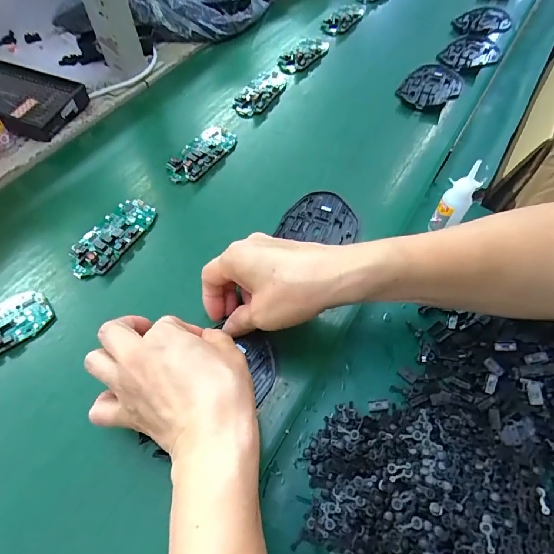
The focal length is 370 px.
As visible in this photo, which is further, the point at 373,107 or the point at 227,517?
the point at 373,107

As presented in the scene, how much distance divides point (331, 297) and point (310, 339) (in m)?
0.080

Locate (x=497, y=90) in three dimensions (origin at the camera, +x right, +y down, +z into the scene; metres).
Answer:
(0.298, -0.253, 0.499)

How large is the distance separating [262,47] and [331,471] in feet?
2.024

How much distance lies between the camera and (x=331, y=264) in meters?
0.237

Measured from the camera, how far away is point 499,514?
21.3 cm

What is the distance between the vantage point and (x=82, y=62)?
0.546 metres

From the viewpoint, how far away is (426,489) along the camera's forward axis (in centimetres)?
21.9

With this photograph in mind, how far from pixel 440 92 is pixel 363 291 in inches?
15.88

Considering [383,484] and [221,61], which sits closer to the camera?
[383,484]

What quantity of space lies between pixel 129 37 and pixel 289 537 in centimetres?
56.1

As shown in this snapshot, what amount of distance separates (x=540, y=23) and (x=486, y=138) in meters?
0.333

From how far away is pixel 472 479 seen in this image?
22.4 cm

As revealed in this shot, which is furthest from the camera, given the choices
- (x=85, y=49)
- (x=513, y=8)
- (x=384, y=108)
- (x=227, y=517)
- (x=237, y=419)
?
(x=513, y=8)

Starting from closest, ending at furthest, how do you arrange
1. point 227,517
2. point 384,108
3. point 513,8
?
point 227,517
point 384,108
point 513,8

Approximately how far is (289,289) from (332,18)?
1.866 ft

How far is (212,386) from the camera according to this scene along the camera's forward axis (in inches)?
8.11

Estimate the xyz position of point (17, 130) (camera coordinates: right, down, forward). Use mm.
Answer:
(-317, -178, 450)

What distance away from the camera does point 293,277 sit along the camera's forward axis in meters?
0.238

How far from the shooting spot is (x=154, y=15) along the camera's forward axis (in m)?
0.557

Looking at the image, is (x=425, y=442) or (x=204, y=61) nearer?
(x=425, y=442)

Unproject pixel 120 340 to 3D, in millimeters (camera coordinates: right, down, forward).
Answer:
(-103, 42, 242)

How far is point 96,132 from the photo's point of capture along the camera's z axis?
0.502 metres
